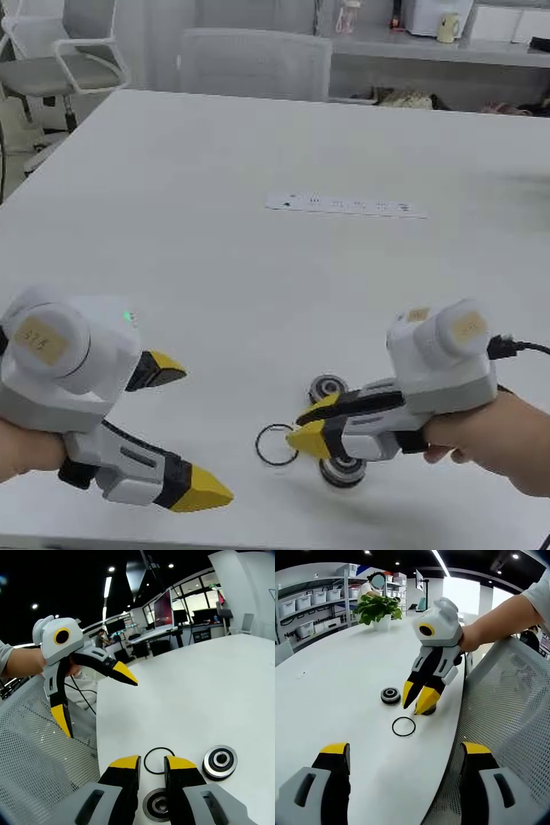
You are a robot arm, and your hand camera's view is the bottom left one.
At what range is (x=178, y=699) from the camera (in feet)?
0.791

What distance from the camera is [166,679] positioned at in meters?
0.339

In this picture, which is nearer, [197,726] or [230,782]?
[230,782]

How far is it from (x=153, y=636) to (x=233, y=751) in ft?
2.088

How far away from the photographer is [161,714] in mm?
220

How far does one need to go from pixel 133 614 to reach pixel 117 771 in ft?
17.762

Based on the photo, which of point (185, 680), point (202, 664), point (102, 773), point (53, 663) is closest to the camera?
point (102, 773)

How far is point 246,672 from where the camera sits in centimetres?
23.2

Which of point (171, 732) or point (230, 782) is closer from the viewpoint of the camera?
point (230, 782)

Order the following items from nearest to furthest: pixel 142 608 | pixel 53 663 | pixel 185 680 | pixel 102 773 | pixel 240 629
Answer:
pixel 102 773, pixel 53 663, pixel 185 680, pixel 240 629, pixel 142 608

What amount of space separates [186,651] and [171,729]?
0.455 metres

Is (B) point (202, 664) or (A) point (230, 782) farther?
(B) point (202, 664)

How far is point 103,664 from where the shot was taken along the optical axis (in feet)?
0.617

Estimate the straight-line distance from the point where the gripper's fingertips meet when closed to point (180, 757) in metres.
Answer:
0.044

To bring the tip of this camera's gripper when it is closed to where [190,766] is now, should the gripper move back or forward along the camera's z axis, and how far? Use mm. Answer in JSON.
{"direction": "back", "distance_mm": 46}

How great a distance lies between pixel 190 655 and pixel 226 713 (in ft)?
1.164

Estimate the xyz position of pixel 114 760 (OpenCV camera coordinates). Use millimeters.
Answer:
(-40, 113, 163)

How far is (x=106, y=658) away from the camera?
0.196 meters

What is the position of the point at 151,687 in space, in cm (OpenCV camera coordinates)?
(3.6, 0.1, 32.6)

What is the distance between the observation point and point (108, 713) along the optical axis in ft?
0.952

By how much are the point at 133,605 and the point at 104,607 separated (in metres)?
1.287

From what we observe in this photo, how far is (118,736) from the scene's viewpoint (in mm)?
208

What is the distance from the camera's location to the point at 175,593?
3190 mm

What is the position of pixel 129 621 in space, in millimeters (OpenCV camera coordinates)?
(-418, -2757, 4576)

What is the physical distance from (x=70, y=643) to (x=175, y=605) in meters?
4.675

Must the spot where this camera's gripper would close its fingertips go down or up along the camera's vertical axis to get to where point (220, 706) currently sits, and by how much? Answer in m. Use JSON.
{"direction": "up", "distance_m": 0.037}

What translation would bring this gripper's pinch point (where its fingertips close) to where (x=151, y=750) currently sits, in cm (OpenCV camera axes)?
(-0.2, 2.3, 4.0)
